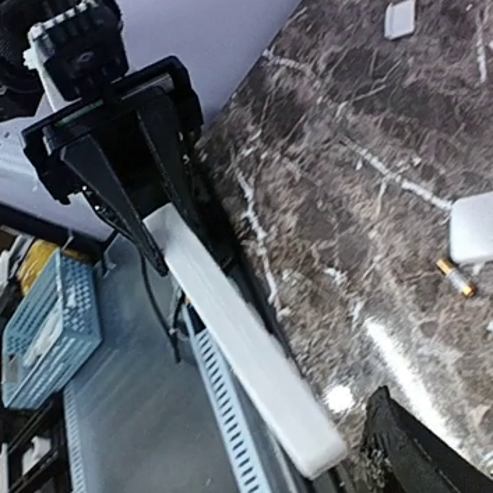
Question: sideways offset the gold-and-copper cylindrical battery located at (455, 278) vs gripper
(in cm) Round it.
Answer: right by 22

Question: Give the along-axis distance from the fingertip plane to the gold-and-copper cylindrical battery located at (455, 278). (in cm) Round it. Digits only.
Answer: 21

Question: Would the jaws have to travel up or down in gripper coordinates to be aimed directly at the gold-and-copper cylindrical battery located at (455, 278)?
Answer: down

